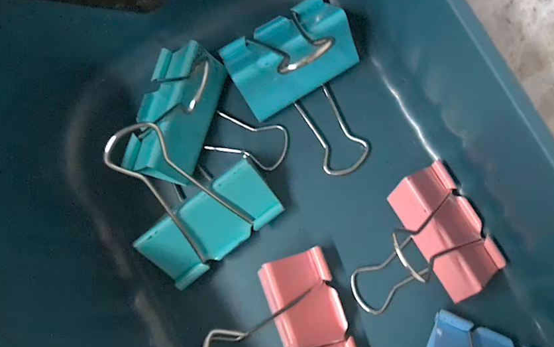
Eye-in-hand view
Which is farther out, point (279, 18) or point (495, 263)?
Point (279, 18)

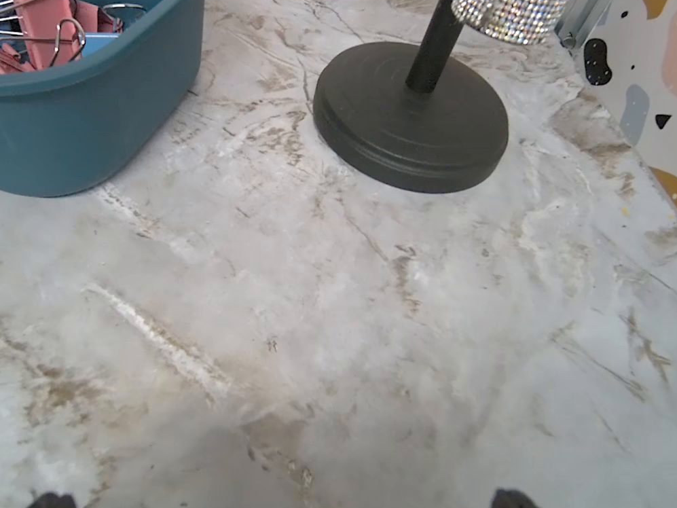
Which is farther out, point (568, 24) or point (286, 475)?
Point (568, 24)

